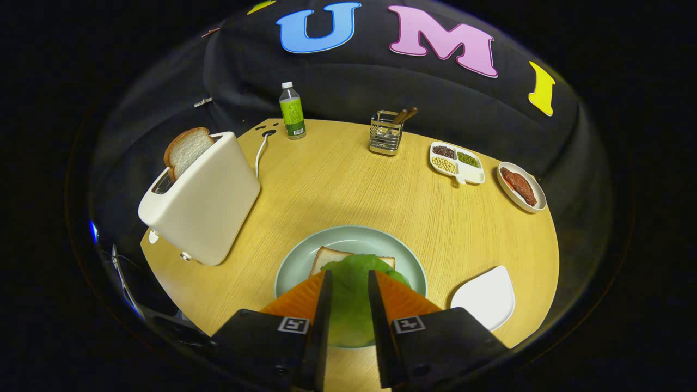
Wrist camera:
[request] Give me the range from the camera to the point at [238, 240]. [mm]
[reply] It's 275 mm away.
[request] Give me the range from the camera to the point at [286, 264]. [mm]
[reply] It's 225 mm away.
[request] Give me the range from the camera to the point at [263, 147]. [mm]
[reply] It's 513 mm away.
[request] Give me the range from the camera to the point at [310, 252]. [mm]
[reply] It's 252 mm away.
